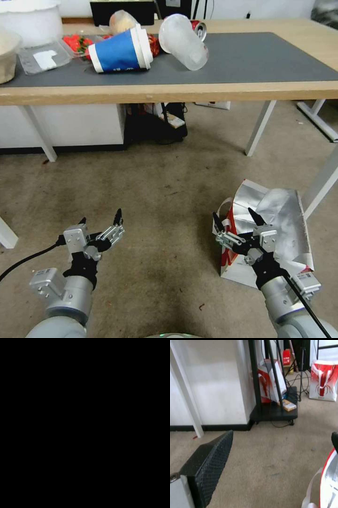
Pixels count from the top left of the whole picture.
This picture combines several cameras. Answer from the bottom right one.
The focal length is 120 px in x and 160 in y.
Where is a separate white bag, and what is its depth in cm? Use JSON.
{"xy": [325, 381], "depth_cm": 120.8}
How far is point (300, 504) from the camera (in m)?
0.53
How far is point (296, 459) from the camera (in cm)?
72.5
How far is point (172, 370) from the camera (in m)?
0.81
